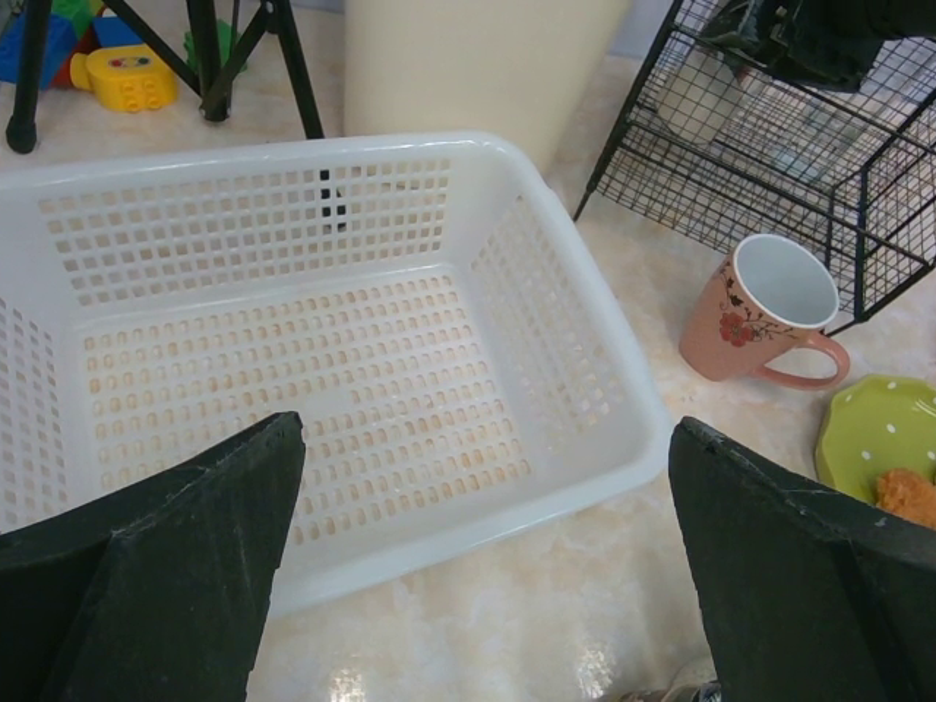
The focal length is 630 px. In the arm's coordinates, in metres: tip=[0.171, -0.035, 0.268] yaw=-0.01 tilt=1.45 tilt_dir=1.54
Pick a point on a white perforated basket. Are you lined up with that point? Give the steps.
White perforated basket: pixel (351, 281)
Going straight down, the gripper lands at: (382, 625)
Offset right in the image: about -0.044 m
Offset up in the image: about 0.234 m
Image right, in the arm's axes = (cos(yaw), sin(yaw)) = (cos(-0.01), sin(-0.01)) = (1.000, -0.010)
Image up, in the arm's axes = (-sin(yaw), cos(yaw)) = (0.010, 1.000)
Move = offset right * image right + offset up * image up = -0.044 * (1.000, -0.010) + 0.234 * (0.010, 1.000) = (-0.042, 0.234) m
Goal = tip + move = (0.171, -0.035) + (-0.042, 0.234) = (0.129, 0.199) m
Distance to move = sqrt((-0.042)^2 + 0.234^2) = 0.238 m
Lined up (within 0.02 m)? 0.238 >= 0.02, so no
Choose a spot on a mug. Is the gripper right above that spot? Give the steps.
Mug: pixel (742, 310)
Going straight down, the gripper lands at: (382, 625)
Offset right in the image: about 0.219 m
Offset up in the image: about 0.194 m
Image right, in the arm's axes = (cos(yaw), sin(yaw)) = (cos(-0.01), sin(-0.01)) = (1.000, -0.010)
Image up, in the arm's axes = (-sin(yaw), cos(yaw)) = (0.010, 1.000)
Move = offset right * image right + offset up * image up = 0.219 * (1.000, -0.010) + 0.194 * (0.010, 1.000) = (0.221, 0.192) m
Goal = tip + move = (0.171, -0.035) + (0.221, 0.192) = (0.392, 0.157) m
Distance to move = sqrt(0.221^2 + 0.192^2) = 0.293 m
Lined up (within 0.02 m)? 0.293 >= 0.02, so no
